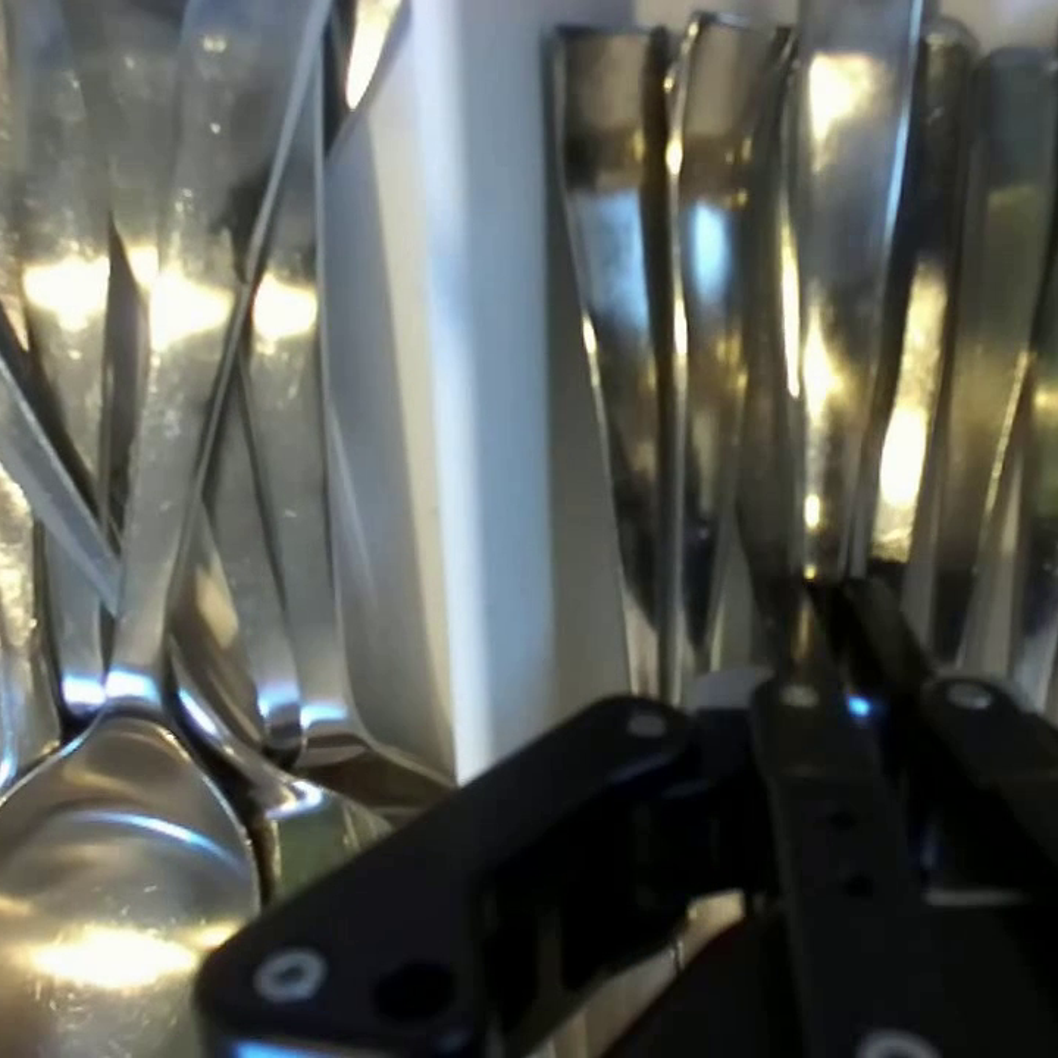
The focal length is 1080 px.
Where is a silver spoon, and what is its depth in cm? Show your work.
Pixel: (1016, 78)
Edge pixels: (949, 353), (1027, 361)
Size in pixels = √((1027 - 949)² + (361 - 353)²) = 78 px
Actual size ≈ 1.2 cm
Distance from the camera = focal length × actual size / size in pixels = 1080 × 1.2 / 78 = 16.6 cm
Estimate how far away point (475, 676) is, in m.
0.155
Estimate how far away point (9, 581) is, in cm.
18.3
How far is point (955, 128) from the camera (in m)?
0.155
